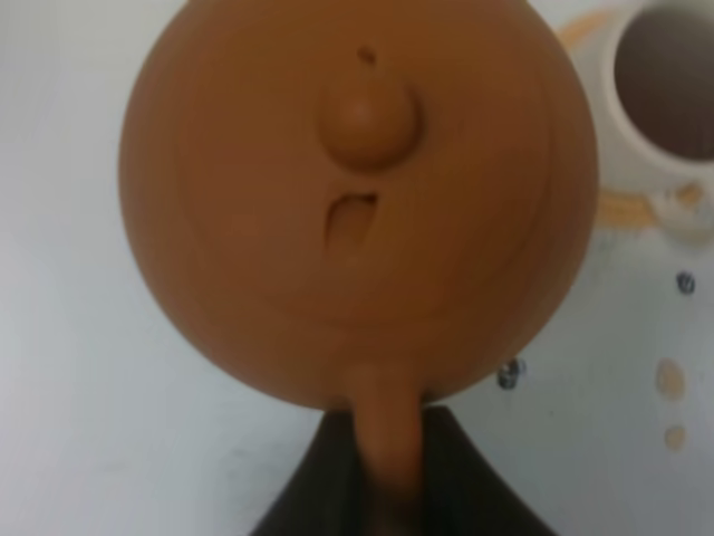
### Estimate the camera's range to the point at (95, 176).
approx. 19.5 centimetres

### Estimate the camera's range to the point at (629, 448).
approx. 21.8 centimetres

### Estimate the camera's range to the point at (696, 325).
approx. 22.5 centimetres

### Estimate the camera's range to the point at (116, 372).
approx. 19.3 centimetres

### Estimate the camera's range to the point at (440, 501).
approx. 9.0 centimetres

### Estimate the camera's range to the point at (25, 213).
approx. 19.1 centimetres

